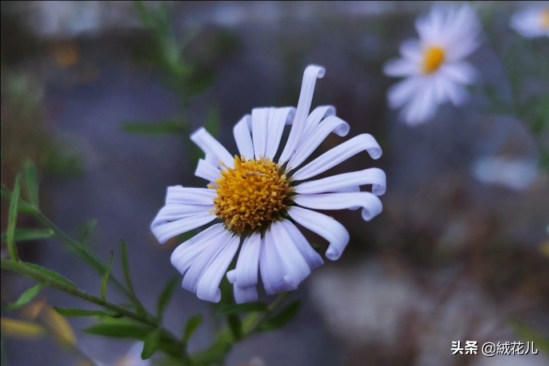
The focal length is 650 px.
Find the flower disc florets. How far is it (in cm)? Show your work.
Position in the image: (251, 194)
Opposite edges: (223, 221), (281, 168)
Size in the image = sqrt((281 - 223)^2 + (221 - 168)^2) = 79 px
True size ≈ 1.2 cm
Depth = focal length * true size / size in the image = 650 * 1.2 / 79 = 9.9 cm
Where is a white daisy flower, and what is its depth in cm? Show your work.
Position in the image: (267, 201)
Opposite edges: (183, 274), (348, 128)
Size in the image = sqrt((348 - 183)^2 + (274 - 128)^2) = 220 px
True size ≈ 3.4 cm
Depth = focal length * true size / size in the image = 650 * 3.4 / 220 = 10.0 cm
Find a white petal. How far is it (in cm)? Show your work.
Position in the image: (301, 110)
Opposite edges: (283, 163), (316, 66)
Size in the image = sqrt((316 - 283)^2 + (163 - 66)^2) = 102 px
True size ≈ 1.6 cm
Depth = focal length * true size / size in the image = 650 * 1.6 / 102 = 10.2 cm
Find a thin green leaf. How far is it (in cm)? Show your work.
Position in the image: (14, 219)
Opposite edges: (11, 258), (18, 174)
Size in the image = sqrt((18 - 11)^2 + (258 - 174)^2) = 84 px
True size ≈ 1.2 cm
Depth = focal length * true size / size in the image = 650 * 1.2 / 84 = 9.3 cm
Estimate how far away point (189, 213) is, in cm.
10.5
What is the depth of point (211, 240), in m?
0.101
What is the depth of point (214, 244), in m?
0.100
